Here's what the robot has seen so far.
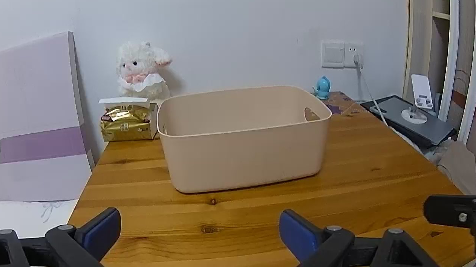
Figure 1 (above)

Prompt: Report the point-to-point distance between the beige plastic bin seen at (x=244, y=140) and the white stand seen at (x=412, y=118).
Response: 0.680 meters

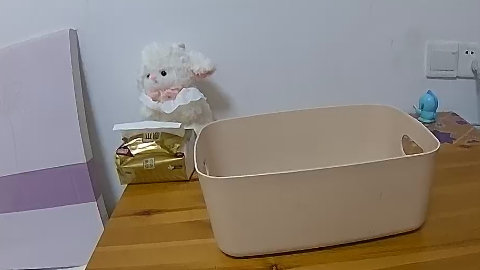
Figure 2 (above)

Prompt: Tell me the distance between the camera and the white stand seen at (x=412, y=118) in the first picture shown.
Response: 0.704 meters

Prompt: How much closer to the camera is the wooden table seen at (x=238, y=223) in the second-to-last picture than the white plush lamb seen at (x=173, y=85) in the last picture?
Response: 0.312 meters

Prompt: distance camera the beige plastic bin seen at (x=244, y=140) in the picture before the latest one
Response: 0.402 meters

